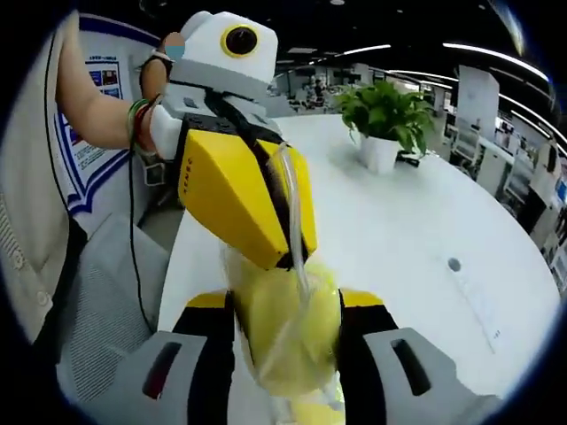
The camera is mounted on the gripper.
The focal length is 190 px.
Q: What is the true 3D distance from the surface at (279, 349) to the white tabletop at (399, 221)? (Unit: millimetres)
A: It comes to 447 mm.
Q: Can you estimate how far the surface at (442, 228) is from the potted plant at (383, 120)? (Unit: millimetres)
A: My estimate is 346 mm.
Q: Let me check the distance from the surface at (191, 247) to the surface at (316, 203). (Unit: millimetres)
A: Somewhere around 331 mm.
Q: Does the surface at (128, 255) or the white tabletop at (399, 221) sit farther from the camera?
A: Farther: the white tabletop at (399, 221)
Q: Range to the surface at (317, 100)? (Unit: millimetres)
A: About 5145 mm from the camera.
Q: The potted plant at (383, 120) — depth? (Unit: millimetres)
A: That's 449 mm.
Q: Estimate the distance that separates the surface at (128, 255) and the surface at (363, 248). (Unit: millimetres)
A: Around 467 mm.
Q: what depth is the surface at (191, 247) at
(Unit: millimetres)
A: The depth is 387 mm.
